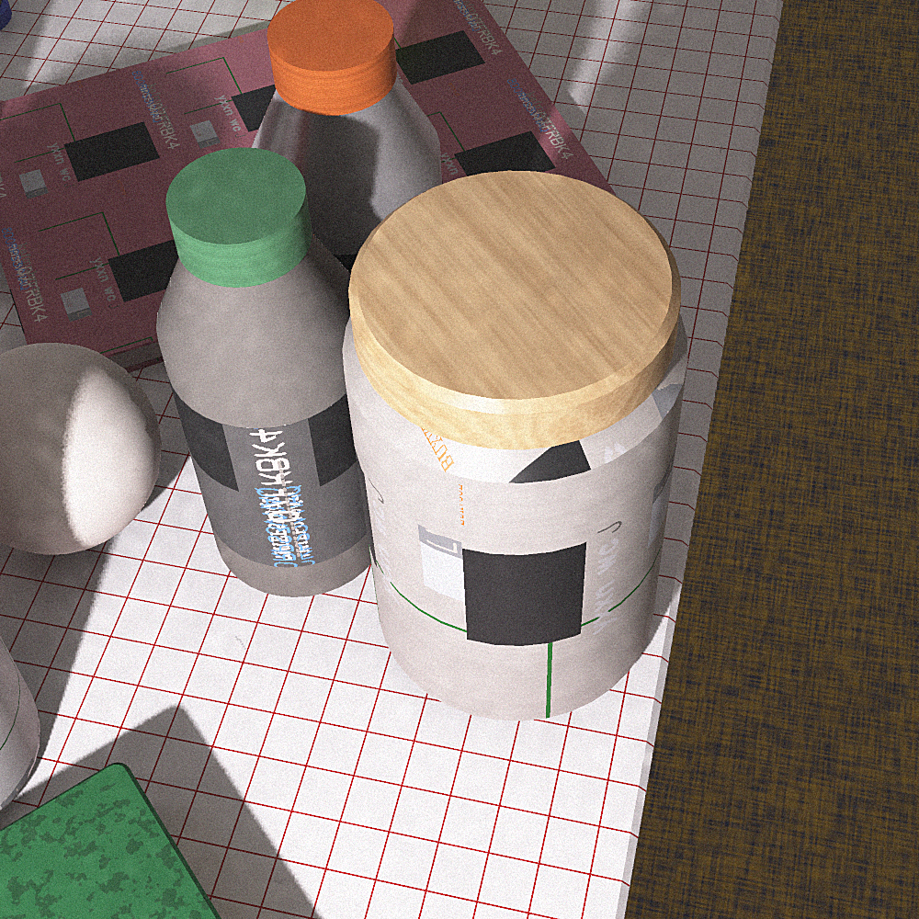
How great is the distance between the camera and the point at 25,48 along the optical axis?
1.822 feet

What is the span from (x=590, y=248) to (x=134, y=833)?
166 millimetres

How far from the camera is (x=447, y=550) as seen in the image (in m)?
0.323

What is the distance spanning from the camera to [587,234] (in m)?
0.310

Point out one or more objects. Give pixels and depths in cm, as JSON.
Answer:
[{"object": "jar", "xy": [516, 436], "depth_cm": 29.0}]

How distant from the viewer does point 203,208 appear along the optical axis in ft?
1.058

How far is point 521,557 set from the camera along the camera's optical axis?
0.319 m

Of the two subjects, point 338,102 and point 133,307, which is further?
point 133,307

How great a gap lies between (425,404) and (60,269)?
0.222m

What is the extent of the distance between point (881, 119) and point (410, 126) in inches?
51.12

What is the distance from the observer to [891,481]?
4.225 feet

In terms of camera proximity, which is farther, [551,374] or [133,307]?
[133,307]

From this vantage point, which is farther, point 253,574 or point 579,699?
point 253,574

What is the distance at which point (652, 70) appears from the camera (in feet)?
1.761

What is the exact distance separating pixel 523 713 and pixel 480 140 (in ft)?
0.694

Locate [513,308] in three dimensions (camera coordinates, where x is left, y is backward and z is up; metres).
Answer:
(-0.011, -0.299, 0.030)

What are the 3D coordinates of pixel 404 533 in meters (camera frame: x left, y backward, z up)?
(0.012, -0.329, -0.016)

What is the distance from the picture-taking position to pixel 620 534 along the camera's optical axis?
32.6 cm
